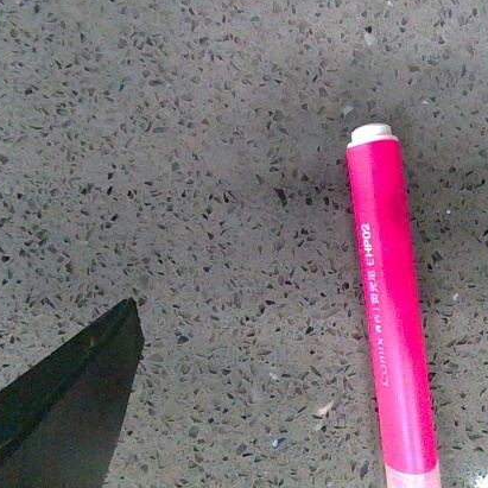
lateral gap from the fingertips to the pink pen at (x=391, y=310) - 2.0cm right
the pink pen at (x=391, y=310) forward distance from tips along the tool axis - 2.2cm
